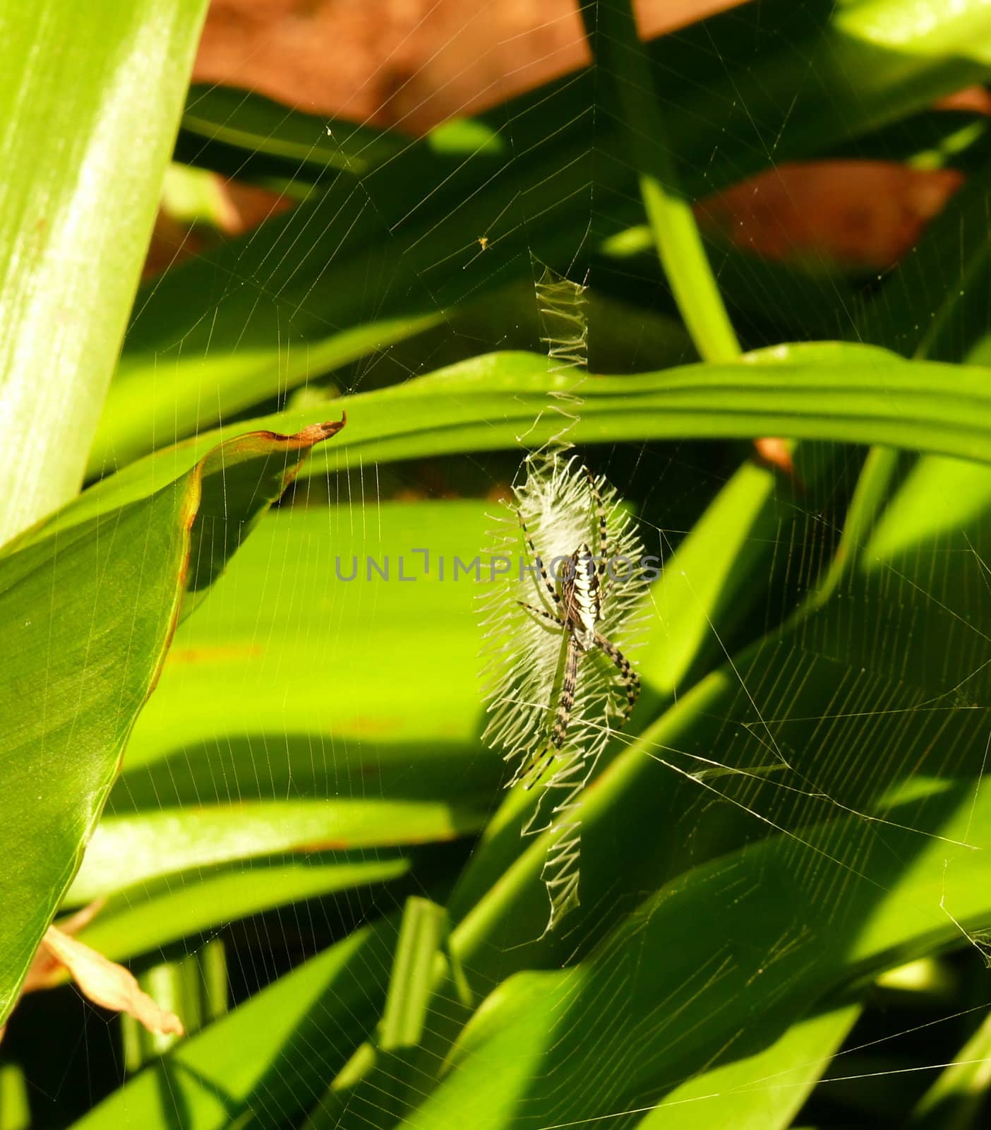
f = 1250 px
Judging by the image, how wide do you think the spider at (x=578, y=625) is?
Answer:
~0.019 m
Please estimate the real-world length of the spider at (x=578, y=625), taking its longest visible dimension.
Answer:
~0.052 m
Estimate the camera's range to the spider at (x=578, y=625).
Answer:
~0.201 m
